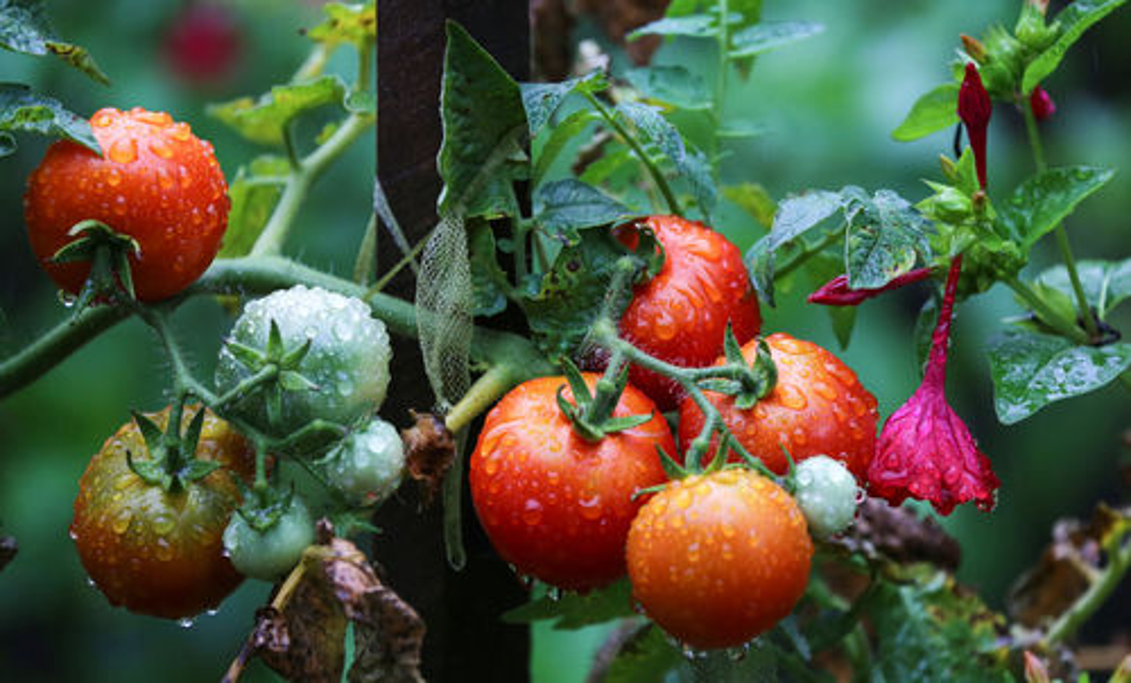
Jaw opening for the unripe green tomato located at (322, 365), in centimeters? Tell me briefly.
The true width of the unripe green tomato located at (322, 365) is 4.8 centimeters.
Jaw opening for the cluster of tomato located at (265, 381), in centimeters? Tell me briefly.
The true width of the cluster of tomato located at (265, 381) is 8.9 centimeters.
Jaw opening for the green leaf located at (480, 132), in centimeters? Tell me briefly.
The true width of the green leaf located at (480, 132) is 2.5 centimeters.
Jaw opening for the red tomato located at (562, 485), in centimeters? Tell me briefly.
The true width of the red tomato located at (562, 485) is 5.7 centimeters.
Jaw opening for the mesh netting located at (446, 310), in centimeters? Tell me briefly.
The true width of the mesh netting located at (446, 310) is 1.6 centimeters.
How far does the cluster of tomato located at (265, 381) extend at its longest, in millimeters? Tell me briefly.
The physical length of the cluster of tomato located at (265, 381) comes to roughly 137 millimeters.
